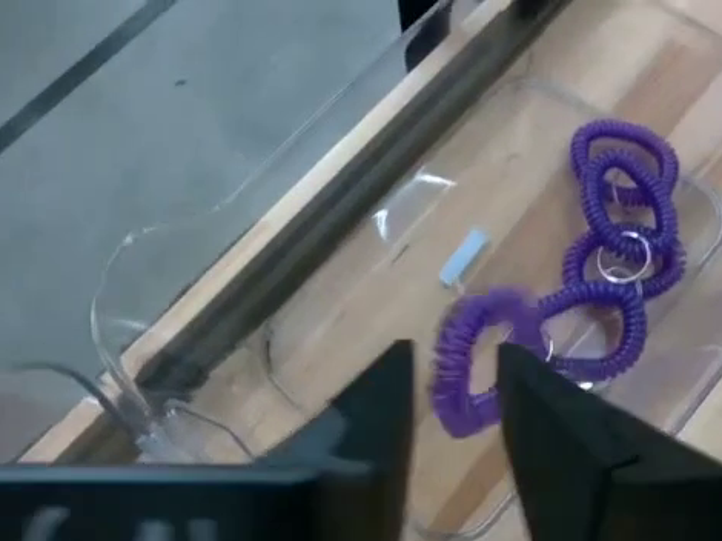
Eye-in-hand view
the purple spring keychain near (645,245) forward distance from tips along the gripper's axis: 13.2 centimetres
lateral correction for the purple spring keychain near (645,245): 9.8 centimetres right
